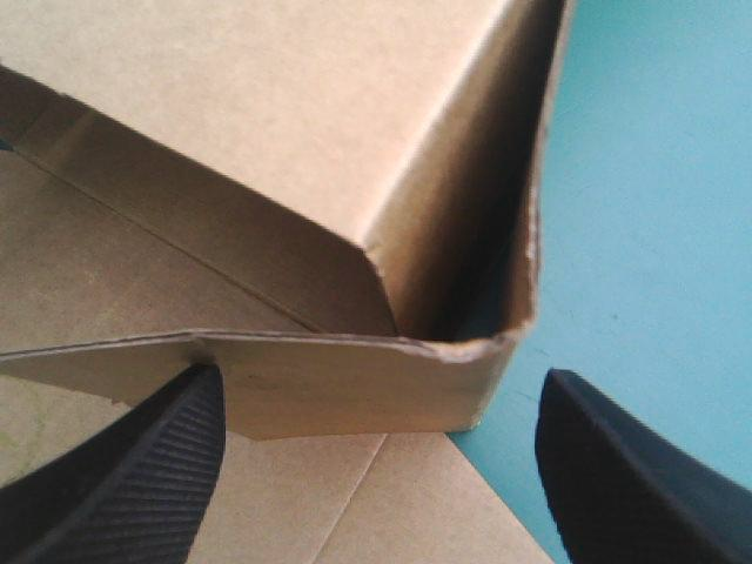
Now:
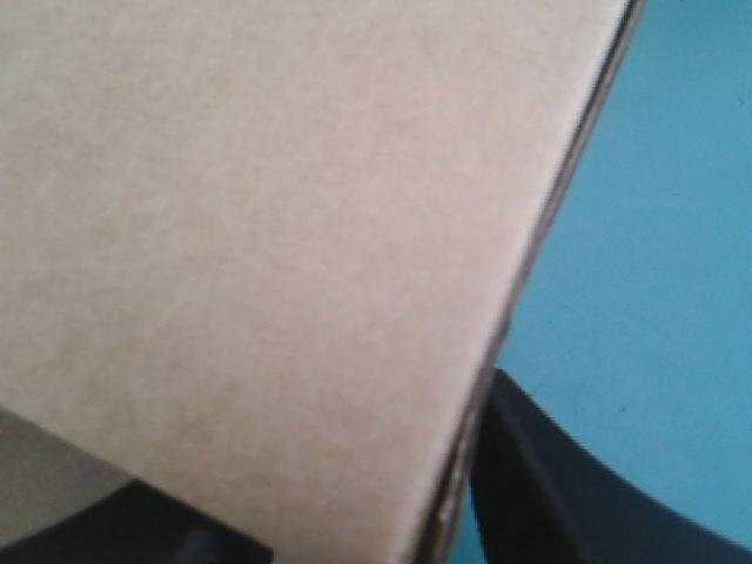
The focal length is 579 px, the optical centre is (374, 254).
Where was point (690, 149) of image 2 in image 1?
[692, 86]
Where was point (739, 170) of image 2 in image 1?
[737, 107]
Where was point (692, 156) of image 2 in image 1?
[694, 92]
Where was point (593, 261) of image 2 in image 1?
[589, 180]
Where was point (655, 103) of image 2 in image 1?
[664, 43]
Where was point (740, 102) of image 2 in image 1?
[746, 45]
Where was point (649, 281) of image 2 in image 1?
[638, 200]
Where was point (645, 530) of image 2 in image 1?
on the gripper
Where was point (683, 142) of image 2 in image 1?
[686, 79]
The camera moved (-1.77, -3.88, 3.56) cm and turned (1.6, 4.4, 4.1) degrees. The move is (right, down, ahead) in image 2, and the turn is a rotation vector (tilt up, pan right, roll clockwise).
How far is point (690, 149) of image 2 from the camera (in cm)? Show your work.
In image 1: (692, 86)
Lens distortion: small
Without the rotation = (692, 86) rotated by (-1.6, -4.4, -4.1) degrees = (623, 90)
Shift in x = 623 - 690 = -67 px
Pixels from centre = 623 - 374 = 249 px
Depth = (focal length × move right - pixels from centre × move ahead) / shift = (579 × (-1.77) - 249 × 3.56) / (-67) = (-1024.83 - 886.44) / (-67) = -1911.27 / (-67) = 28.5 cm
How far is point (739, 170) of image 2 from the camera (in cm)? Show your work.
In image 1: (737, 107)
Lens distortion: small
Without the rotation = (737, 107) rotated by (-1.6, -4.4, -4.1) degrees = (665, 107)
Shift in x = 665 - 739 = -74 px
Pixels from centre = 665 - 374 = 291 px
Depth = (focal length × move right - pixels from centre × move ahead) / shift = (579 × (-1.77) - 291 × 3.56) / (-74) = (-1024.83 - 1035.96) / (-74) = -2060.79 / (-74) = 27.8 cm
